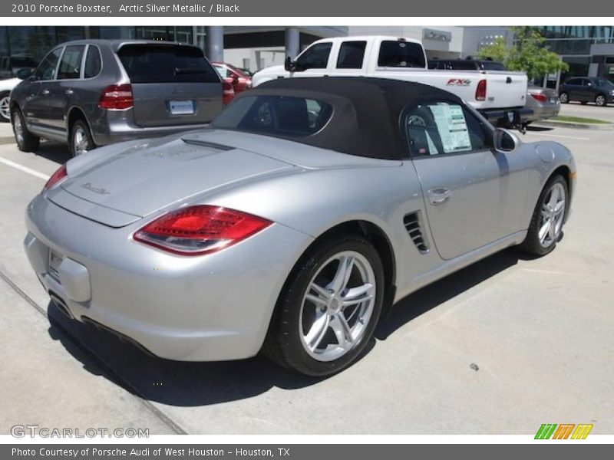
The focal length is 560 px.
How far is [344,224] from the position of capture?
2811mm

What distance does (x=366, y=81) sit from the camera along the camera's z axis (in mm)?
3561

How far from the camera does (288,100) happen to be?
3.60 meters

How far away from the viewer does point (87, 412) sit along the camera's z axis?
257 centimetres

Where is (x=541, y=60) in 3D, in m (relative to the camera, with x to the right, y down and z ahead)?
(9.67, -6.98, 23.20)

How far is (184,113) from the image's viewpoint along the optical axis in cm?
699

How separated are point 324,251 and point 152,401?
3.57 ft

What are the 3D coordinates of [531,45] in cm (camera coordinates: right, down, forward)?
(926, -761, 2320)

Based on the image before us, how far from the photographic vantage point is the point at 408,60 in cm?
1139

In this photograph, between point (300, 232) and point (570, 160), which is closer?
point (300, 232)

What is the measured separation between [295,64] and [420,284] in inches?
370

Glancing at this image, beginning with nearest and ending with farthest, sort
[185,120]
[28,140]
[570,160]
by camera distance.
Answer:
[570,160]
[185,120]
[28,140]

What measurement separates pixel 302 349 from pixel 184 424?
2.06ft

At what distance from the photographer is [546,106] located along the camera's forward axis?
1419cm

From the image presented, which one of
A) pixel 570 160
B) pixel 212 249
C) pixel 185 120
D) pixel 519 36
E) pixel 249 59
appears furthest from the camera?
pixel 249 59

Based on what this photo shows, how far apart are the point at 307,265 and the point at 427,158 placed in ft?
4.04

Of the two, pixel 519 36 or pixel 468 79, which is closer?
pixel 468 79

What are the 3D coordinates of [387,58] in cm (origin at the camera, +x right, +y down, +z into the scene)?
(157, -336, 1101)

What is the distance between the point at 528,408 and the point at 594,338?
1012 mm

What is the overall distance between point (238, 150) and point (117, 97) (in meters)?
4.07

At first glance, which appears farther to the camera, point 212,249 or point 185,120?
point 185,120

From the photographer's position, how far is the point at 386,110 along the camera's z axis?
3275mm

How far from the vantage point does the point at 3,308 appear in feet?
11.7
